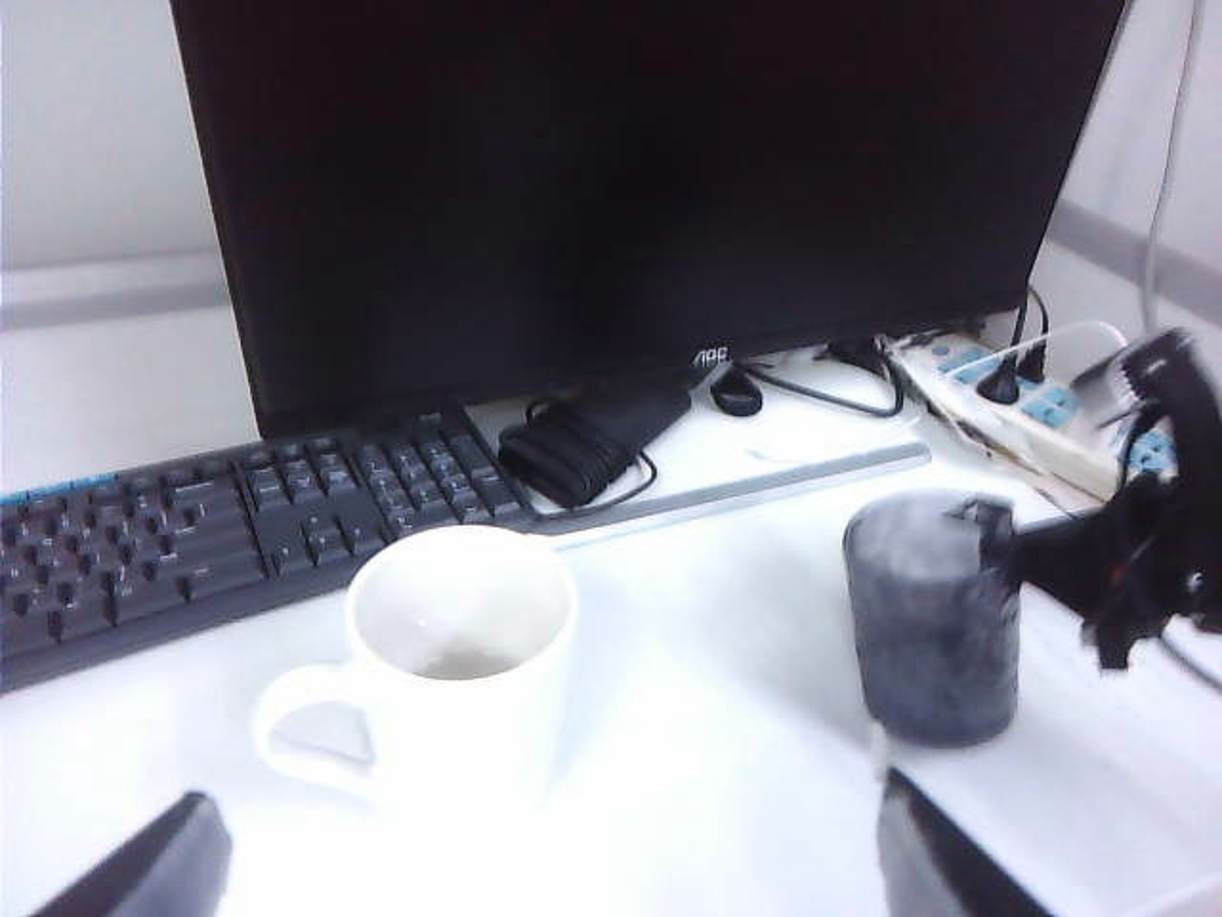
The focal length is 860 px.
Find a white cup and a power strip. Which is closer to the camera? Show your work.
White cup: pixel (461, 616), depth ≈ 37.6 cm
Power strip: pixel (1041, 428), depth ≈ 72.8 cm
Depths: 37.6 < 72.8
Closer: white cup
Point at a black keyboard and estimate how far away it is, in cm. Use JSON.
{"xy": [125, 562], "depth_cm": 45.9}
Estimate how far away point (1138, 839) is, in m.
0.41
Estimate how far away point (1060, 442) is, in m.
0.72
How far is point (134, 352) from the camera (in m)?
0.57
